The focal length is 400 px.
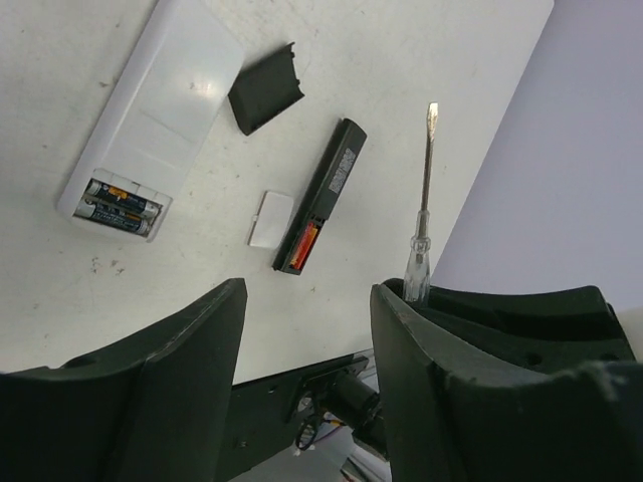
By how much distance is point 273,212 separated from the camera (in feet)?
1.070

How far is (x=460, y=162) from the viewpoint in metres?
0.657

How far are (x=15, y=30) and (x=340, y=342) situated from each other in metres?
0.479

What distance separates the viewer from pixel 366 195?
0.446 m

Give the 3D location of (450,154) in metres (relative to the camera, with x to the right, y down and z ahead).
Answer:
(0.201, -0.140, 0.604)

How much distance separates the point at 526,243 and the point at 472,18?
16.63 inches

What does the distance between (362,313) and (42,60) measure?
1.577 feet

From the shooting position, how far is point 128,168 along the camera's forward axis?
0.665 ft

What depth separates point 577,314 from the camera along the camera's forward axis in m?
0.207

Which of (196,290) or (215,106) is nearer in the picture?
(215,106)

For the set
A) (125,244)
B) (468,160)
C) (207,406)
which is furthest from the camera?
(468,160)

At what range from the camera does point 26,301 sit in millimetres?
205

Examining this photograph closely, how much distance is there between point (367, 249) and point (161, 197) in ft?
1.043

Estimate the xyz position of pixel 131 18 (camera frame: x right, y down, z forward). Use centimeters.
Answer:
(-9.2, -11.1, 19.1)

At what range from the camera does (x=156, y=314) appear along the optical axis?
0.277 m

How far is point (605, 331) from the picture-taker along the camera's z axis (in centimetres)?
20.7

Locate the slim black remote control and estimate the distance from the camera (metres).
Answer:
(324, 191), 0.354 metres

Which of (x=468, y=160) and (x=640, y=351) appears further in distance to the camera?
(x=468, y=160)
